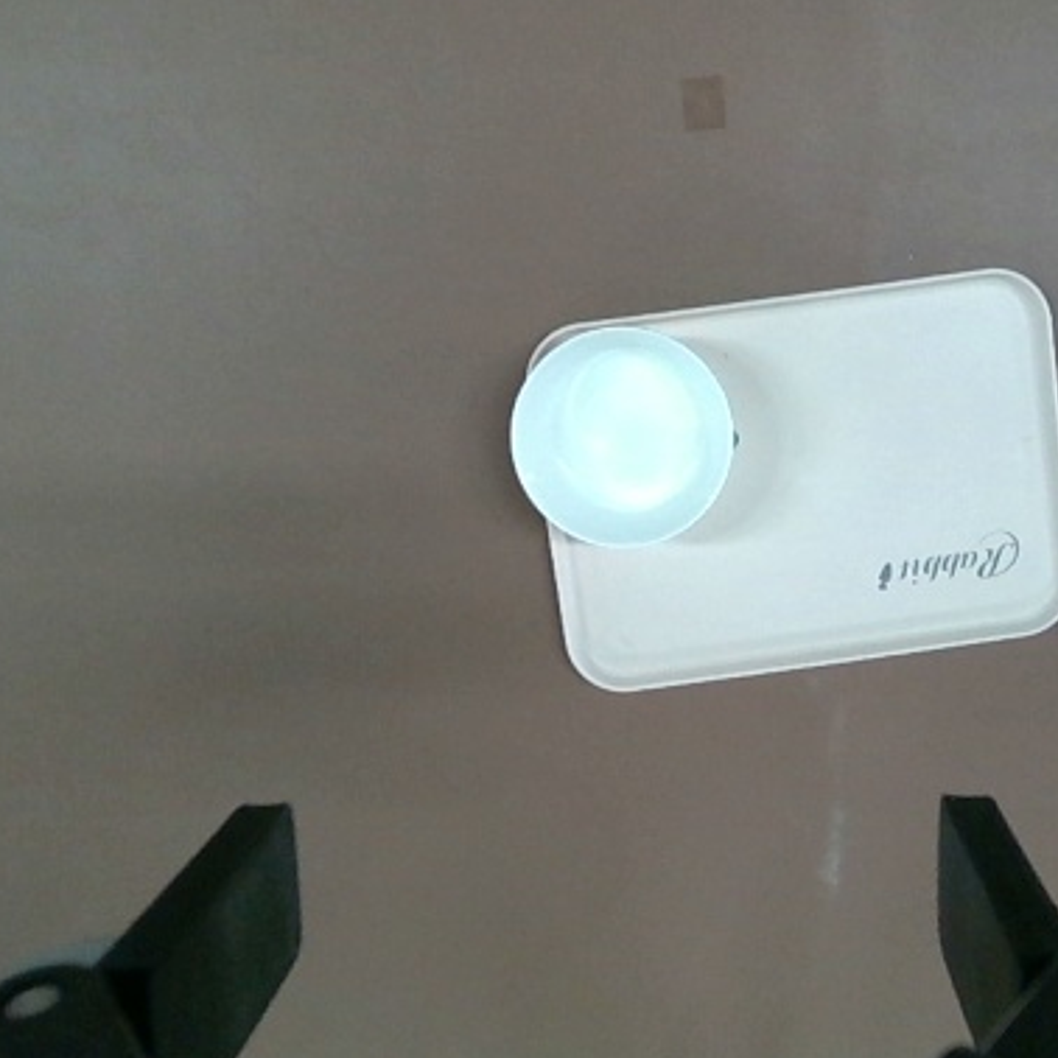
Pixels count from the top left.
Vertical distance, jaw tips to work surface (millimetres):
475
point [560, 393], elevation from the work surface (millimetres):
30
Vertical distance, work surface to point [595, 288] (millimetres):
0
